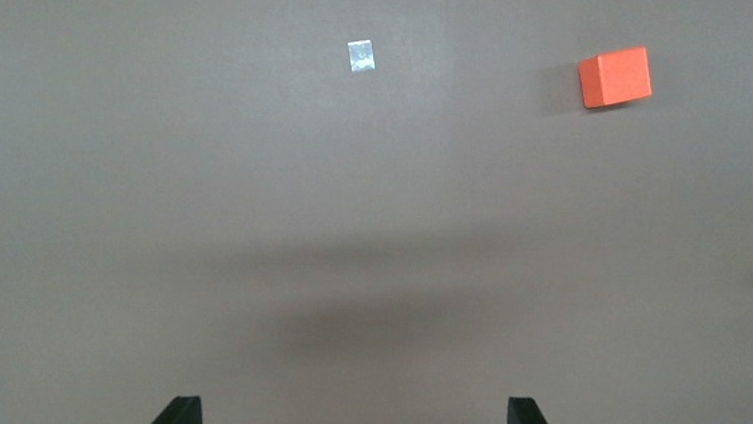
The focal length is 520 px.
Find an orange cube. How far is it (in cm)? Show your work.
Pixel: (615, 76)
Endpoints: (610, 52), (620, 102)
Size in the image = √((620 − 610)² + (102 − 52)²) = 51 px
Actual size ≈ 4.9 cm
Depth = focal length × actual size / size in the image = 520 × 4.9 / 51 = 50.0 cm
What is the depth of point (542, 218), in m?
0.569
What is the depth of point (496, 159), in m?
0.558
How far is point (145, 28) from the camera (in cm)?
52.3
